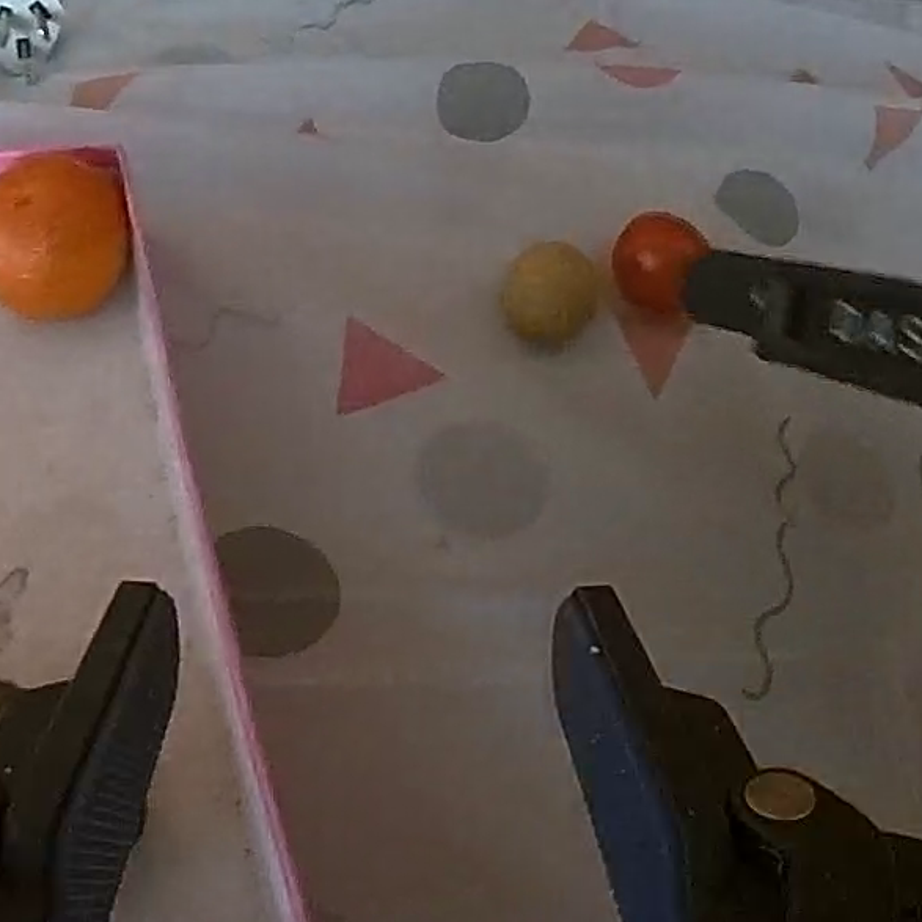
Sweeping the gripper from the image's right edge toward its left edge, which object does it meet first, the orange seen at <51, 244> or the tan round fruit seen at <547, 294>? the tan round fruit
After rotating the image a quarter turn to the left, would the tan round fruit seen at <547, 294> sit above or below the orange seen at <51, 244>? above
